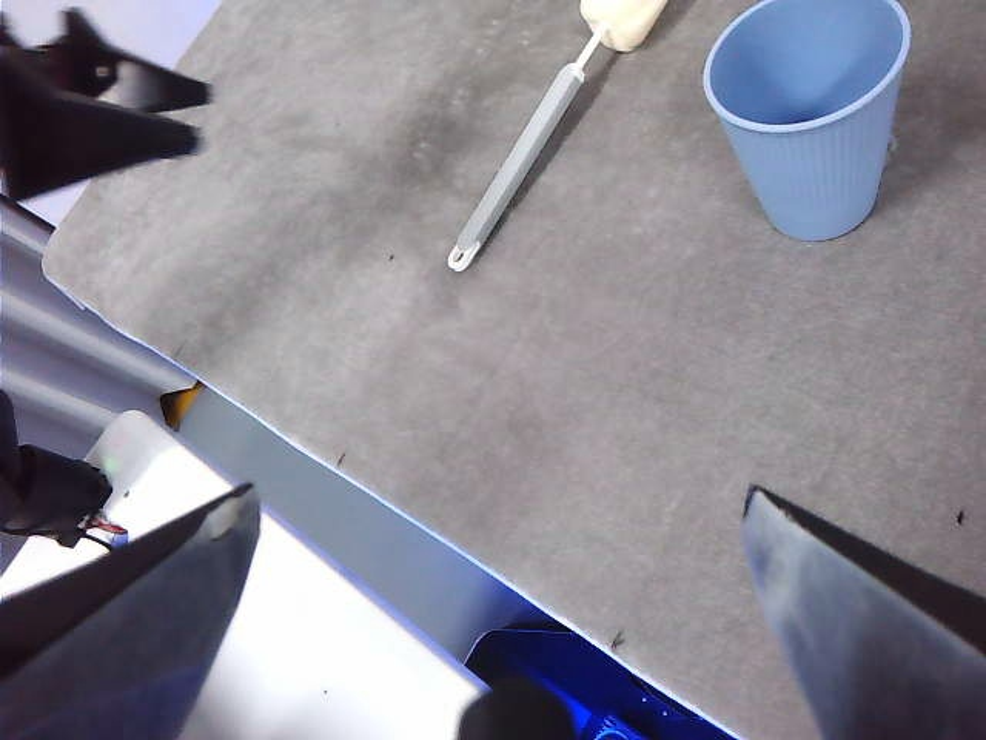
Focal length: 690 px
**With the camera held level facing south, which way from centre lies the cup, east or west?
a) west b) east**
a)

**Which half, top or bottom, does the cup occupy after the frame is given a three-quarter turn anticlockwise?
a) bottom b) top**
a)

